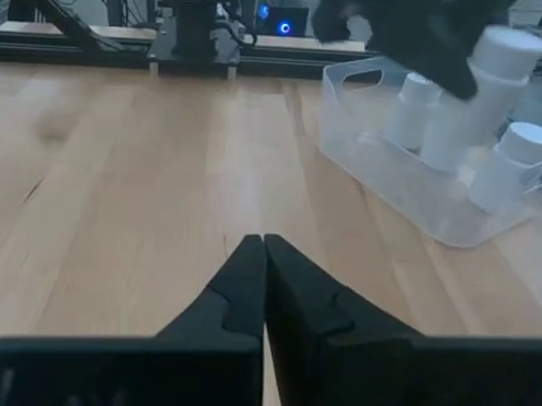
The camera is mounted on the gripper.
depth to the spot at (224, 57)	22.2 inches
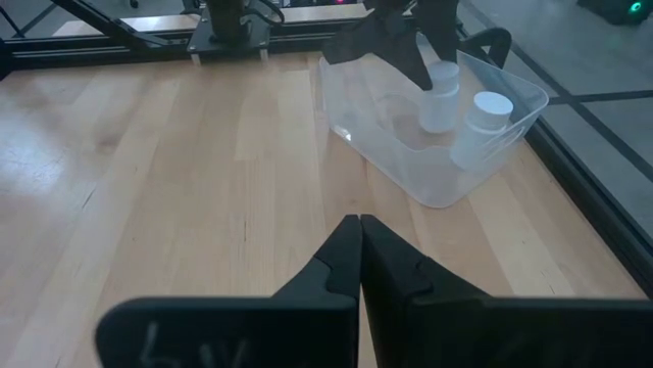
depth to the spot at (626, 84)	80.1 inches
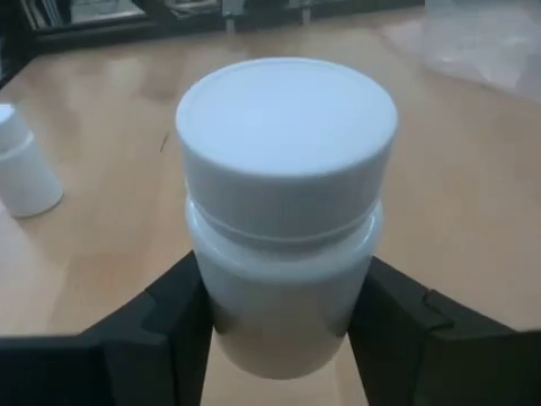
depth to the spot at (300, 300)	2.7 inches
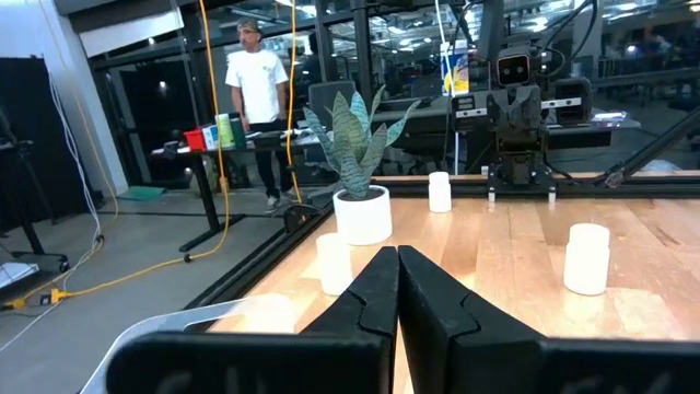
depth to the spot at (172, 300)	77.6 inches
